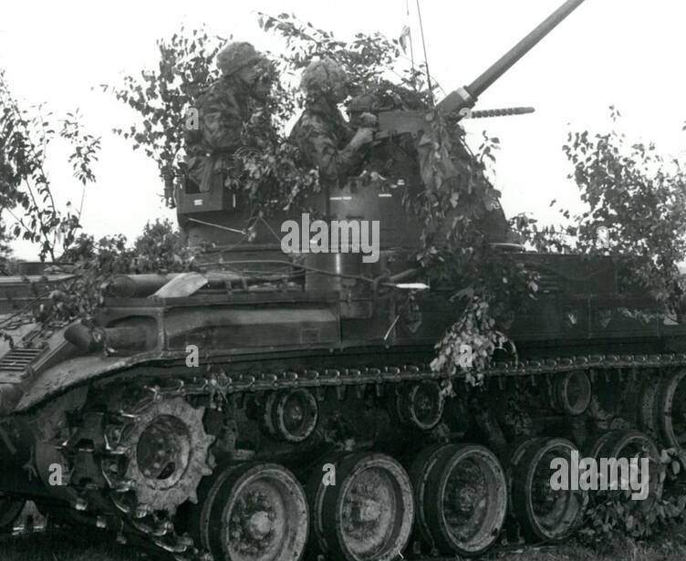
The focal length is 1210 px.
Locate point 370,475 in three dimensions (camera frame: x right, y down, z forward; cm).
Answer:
(23, 159, 985)

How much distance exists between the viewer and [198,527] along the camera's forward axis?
342 inches

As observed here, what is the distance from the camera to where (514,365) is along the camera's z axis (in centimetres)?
1030

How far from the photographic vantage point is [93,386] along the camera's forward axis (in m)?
8.29

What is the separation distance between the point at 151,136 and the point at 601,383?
629cm

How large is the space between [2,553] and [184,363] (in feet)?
10.3

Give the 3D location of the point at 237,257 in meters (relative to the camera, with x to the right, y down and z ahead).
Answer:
(-0.89, -0.19, 10.19)

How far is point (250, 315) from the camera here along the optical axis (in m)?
8.81

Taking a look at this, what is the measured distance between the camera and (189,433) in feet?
27.7

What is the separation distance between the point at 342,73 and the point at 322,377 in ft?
8.96

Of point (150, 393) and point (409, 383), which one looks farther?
point (409, 383)

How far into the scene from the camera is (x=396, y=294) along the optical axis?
9.63m

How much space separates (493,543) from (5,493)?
14.0 feet

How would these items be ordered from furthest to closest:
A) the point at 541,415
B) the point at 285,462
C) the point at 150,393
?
the point at 541,415 > the point at 285,462 > the point at 150,393

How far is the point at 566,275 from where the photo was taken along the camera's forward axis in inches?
434

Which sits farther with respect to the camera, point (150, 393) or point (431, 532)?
point (431, 532)

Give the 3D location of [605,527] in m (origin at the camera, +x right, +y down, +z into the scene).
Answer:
(2.34, 2.21, 10.81)

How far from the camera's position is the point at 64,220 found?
34.5ft

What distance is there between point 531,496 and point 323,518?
237 cm

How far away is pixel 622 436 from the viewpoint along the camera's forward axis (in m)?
11.5

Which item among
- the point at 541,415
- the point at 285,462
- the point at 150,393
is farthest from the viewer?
the point at 541,415

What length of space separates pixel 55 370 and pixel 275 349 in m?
1.61
